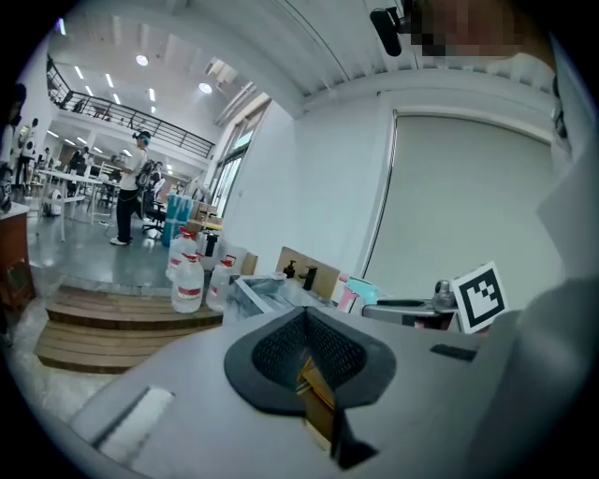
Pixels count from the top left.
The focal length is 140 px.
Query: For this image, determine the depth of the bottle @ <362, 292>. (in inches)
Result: about 8.2 inches
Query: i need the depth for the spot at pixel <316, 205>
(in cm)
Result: about 118.0 centimetres
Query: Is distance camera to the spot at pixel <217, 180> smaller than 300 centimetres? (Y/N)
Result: N
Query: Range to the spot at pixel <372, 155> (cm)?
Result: about 91.7 centimetres
